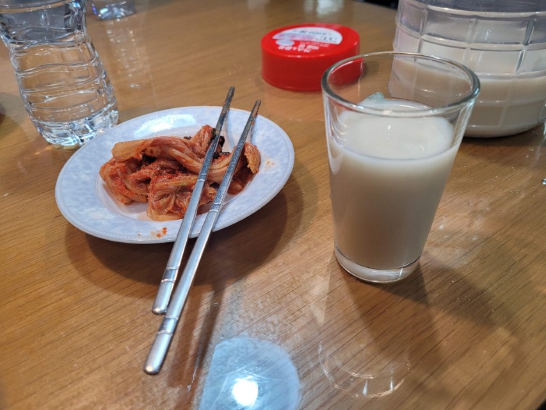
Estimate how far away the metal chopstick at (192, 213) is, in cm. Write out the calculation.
Endpoints: (234, 88), (156, 314)
Actual size: about 15.3 cm
Apparent size = sqrt((234 - 156)^2 + (314 - 88)^2) = 239 px
Focal length: about 410 px
Distance from the camera = focal length * actual size / apparent size = 410 * 15.3 / 239 = 26.2 cm
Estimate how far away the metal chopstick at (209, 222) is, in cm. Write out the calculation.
Endpoints: (258, 100), (149, 375)
Actual size: about 17.5 cm
Apparent size = sqrt((258 - 149)^2 + (375 - 100)^2) = 296 px
Distance from the camera = focal length * actual size / apparent size = 410 * 17.5 / 296 = 24.2 cm
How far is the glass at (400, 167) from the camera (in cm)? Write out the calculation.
Endpoints: (425, 55), (349, 274)
Actual size: about 12.2 cm
Apparent size = sqrt((425 - 349)^2 + (274 - 55)^2) = 232 px
Distance from the camera = focal length * actual size / apparent size = 410 * 12.2 / 232 = 21.6 cm
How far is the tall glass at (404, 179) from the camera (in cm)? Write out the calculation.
Endpoints: (422, 54), (345, 271)
Actual size: about 12.0 cm
Apparent size = sqrt((422 - 345)^2 + (271 - 54)^2) = 230 px
Distance from the camera = focal length * actual size / apparent size = 410 * 12.0 / 230 = 21.4 cm
